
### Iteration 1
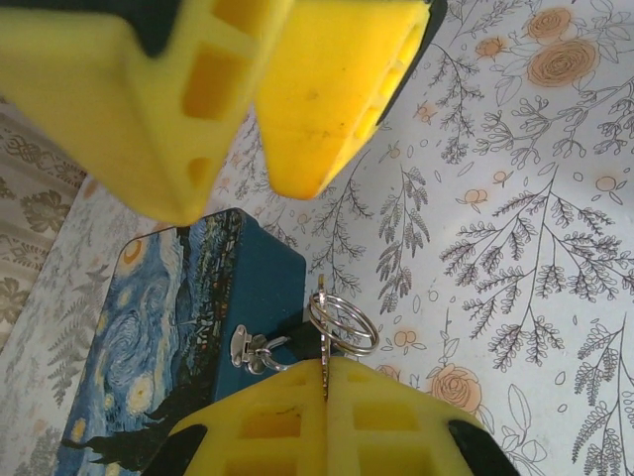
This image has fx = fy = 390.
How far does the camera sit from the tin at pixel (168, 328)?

235 mm.

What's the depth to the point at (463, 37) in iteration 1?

312 mm.


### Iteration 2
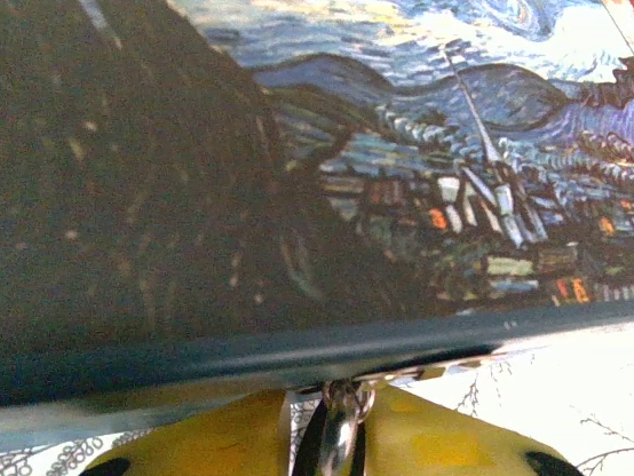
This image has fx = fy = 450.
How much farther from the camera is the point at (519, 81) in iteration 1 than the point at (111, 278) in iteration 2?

196 mm.


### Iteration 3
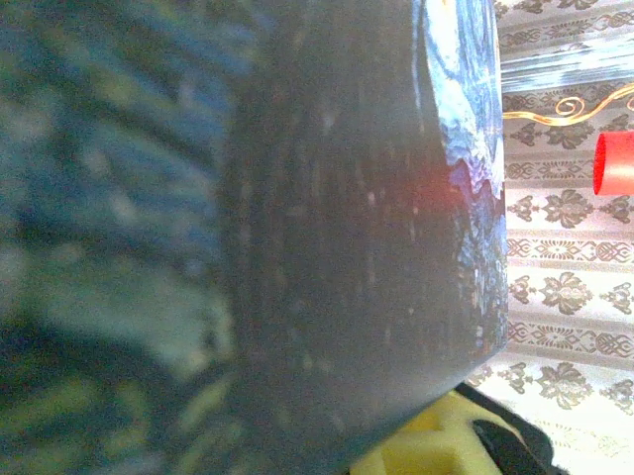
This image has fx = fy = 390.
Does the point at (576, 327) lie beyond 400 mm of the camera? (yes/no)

Yes.

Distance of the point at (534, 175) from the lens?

677 mm.

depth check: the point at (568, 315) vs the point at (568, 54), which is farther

The point at (568, 54).

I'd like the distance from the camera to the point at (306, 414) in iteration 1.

67 mm.

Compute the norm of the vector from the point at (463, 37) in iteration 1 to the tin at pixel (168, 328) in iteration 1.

311 mm.

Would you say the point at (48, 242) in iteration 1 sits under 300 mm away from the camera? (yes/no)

No.

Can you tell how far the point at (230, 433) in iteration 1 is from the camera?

62 mm.

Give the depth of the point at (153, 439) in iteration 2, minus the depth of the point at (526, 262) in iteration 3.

-563 mm.

